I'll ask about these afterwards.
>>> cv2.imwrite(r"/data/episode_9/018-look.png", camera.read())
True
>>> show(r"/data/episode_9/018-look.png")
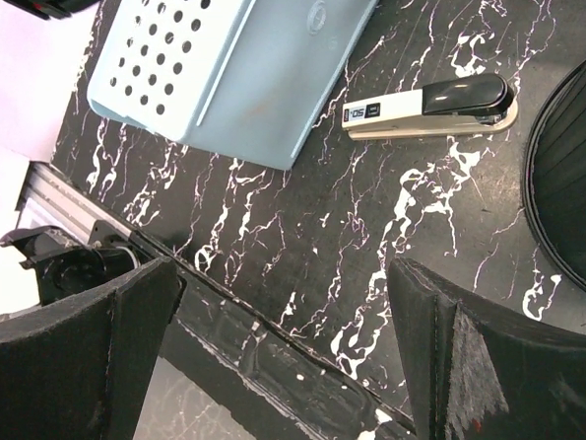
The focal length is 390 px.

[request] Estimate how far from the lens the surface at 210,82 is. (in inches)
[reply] 10.0 inches
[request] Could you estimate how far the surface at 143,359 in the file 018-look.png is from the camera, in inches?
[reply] 4.6 inches
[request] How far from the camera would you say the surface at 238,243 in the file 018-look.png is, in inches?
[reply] 18.3 inches
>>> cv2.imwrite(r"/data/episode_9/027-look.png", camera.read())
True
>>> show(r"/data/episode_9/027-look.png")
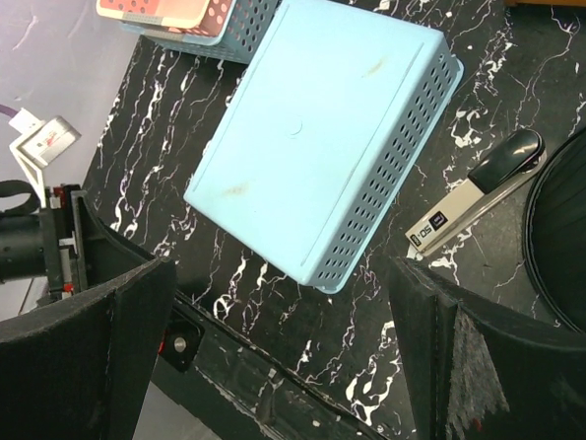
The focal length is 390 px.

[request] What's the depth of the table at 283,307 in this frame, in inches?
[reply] 18.6 inches
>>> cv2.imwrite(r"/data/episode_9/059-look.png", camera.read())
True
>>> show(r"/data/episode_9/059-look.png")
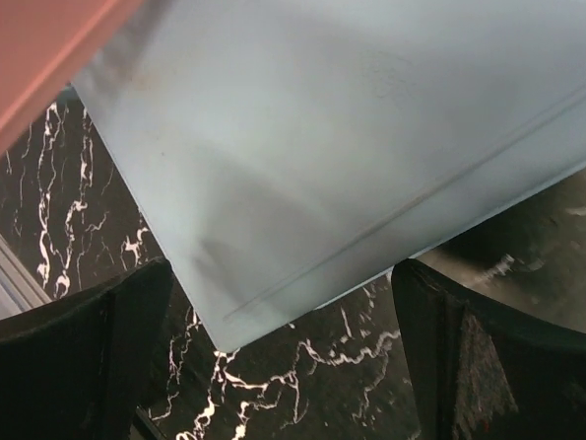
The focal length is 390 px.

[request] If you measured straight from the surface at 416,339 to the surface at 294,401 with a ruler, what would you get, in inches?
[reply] 7.0 inches
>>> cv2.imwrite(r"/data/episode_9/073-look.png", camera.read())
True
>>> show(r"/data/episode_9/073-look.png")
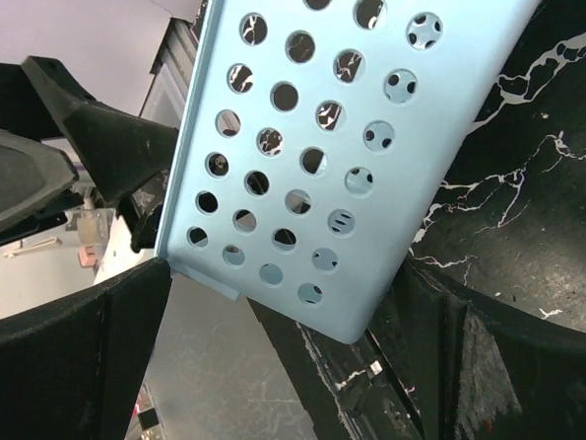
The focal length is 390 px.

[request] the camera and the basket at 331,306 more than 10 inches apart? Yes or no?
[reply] No
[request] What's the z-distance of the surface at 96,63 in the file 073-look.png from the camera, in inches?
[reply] 21.5 inches
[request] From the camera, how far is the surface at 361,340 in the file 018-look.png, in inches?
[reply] 15.2 inches
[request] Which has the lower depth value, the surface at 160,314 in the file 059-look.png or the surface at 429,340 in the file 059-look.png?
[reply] The surface at 429,340 in the file 059-look.png
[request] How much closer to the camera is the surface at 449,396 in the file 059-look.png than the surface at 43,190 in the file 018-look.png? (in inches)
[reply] 22.6 inches
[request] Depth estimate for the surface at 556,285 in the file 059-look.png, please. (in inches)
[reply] 6.7 inches
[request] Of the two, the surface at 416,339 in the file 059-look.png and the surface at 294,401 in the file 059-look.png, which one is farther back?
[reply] The surface at 294,401 in the file 059-look.png
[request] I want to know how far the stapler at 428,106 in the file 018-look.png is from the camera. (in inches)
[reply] 12.4 inches
